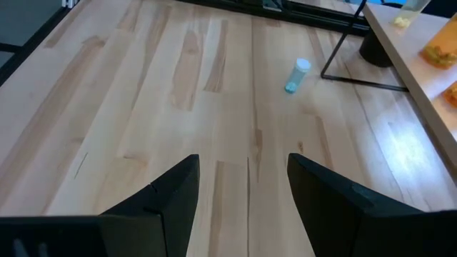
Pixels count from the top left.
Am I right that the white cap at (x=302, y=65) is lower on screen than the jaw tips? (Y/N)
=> N
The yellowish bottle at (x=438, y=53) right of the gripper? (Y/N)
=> Y
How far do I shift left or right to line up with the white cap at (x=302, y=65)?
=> 11 cm right
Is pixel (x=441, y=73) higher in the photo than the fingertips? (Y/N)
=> Y
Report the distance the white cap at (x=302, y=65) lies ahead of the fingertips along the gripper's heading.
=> 30 cm
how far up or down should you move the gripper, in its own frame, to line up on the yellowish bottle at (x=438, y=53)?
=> 4 cm up
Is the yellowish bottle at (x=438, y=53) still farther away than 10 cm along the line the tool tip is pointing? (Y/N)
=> Y
